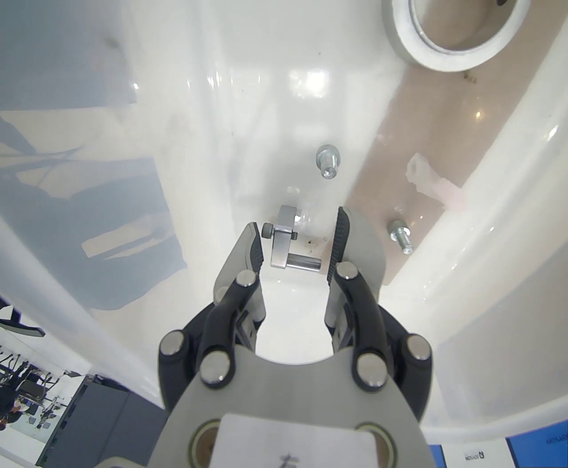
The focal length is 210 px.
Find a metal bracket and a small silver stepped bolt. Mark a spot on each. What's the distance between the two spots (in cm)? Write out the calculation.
Metal bracket: at (282, 234), depth ≈ 12.8 cm
Small silver stepped bolt: at (399, 231), depth ≈ 13.7 cm
Gap in the image plane ≈ 7.4 cm
Depth gap = 13.7 - 12.8 = 0.9 cm
Distance = √(gap in the image plane² + depth gap²) = √(7.4² + 0.9²) = 7.5 cm
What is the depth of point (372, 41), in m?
0.09
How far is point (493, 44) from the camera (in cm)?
7.2
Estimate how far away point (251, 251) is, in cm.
10.4
